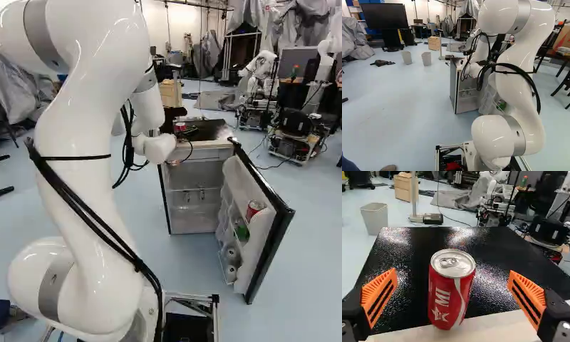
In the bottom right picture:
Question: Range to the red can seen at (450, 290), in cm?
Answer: The red can seen at (450, 290) sits about 16.2 cm away.

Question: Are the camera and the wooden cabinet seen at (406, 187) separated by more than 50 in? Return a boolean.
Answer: True

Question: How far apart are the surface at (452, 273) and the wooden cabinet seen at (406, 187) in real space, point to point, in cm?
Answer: About 351.3 cm, straight-line.

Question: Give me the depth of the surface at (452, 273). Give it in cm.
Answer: That's 15.6 cm.

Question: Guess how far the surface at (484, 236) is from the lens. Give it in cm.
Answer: The surface at (484, 236) sits about 47.1 cm away.

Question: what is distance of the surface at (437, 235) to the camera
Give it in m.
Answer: Roughly 0.449 m from the viewpoint.

